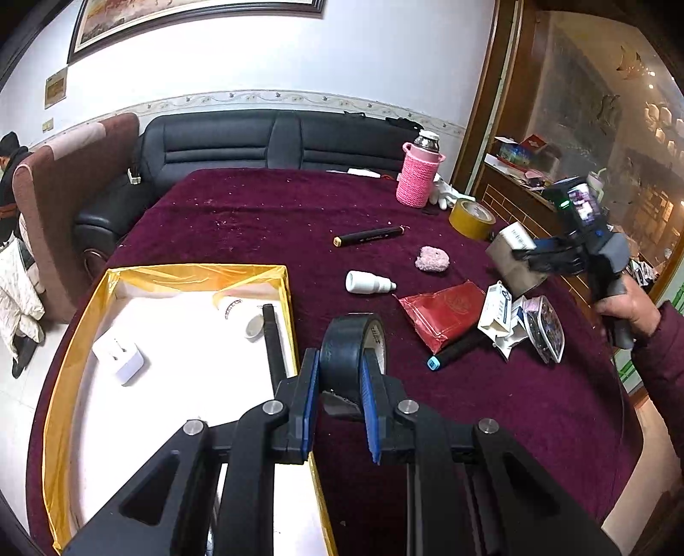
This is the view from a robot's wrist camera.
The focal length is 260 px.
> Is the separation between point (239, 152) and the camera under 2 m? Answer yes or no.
yes
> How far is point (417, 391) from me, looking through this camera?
about 0.23 m
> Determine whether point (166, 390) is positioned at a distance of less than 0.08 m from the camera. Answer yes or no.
no
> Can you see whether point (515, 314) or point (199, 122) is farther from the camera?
point (199, 122)
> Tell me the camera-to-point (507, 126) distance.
about 1.10 m
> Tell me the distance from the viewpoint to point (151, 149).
about 1.04 m
